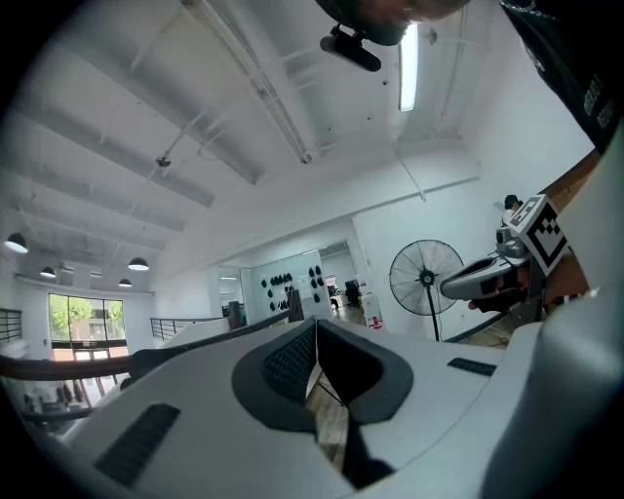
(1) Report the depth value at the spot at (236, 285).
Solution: The spot at (236, 285) sits about 4582 millimeters away.
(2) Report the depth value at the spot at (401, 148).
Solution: The spot at (401, 148) sits about 1992 millimeters away.
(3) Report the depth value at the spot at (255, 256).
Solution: The spot at (255, 256) sits about 4773 millimeters away.
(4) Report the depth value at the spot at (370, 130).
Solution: The spot at (370, 130) sits about 1990 millimeters away.
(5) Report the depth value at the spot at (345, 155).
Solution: The spot at (345, 155) sits about 2275 millimeters away.
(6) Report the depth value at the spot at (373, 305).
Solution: The spot at (373, 305) sits about 2664 millimeters away.
